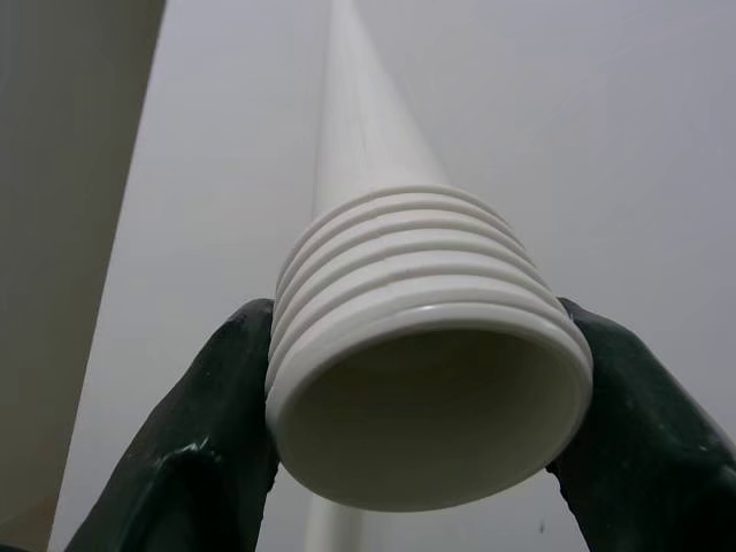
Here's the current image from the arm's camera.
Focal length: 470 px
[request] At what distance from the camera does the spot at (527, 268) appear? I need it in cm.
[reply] 6.8 cm.
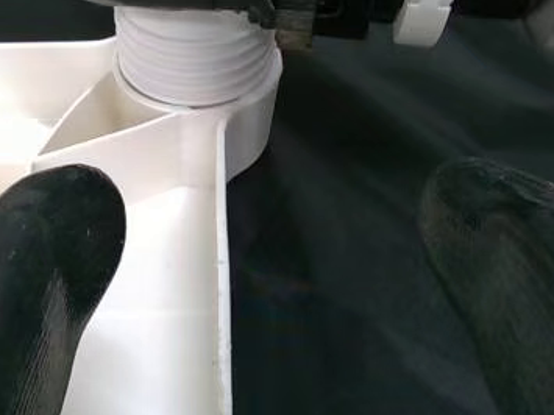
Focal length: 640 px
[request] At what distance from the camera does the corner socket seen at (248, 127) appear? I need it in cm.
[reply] 20.5 cm.
